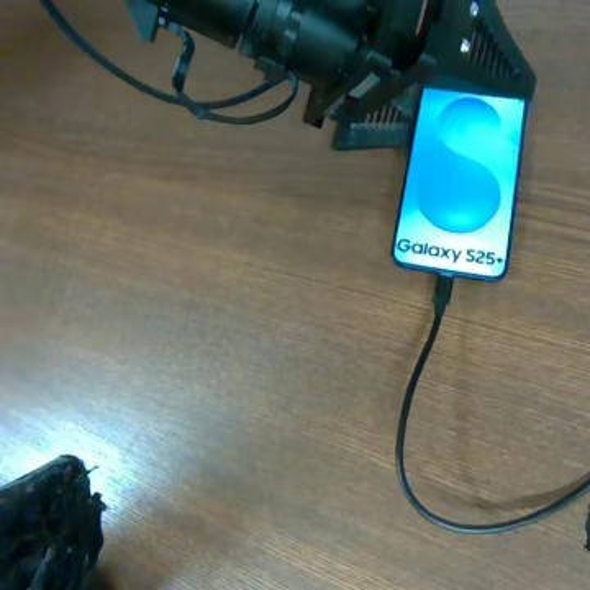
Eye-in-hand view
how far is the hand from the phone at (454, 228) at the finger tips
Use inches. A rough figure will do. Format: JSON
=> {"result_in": 11}
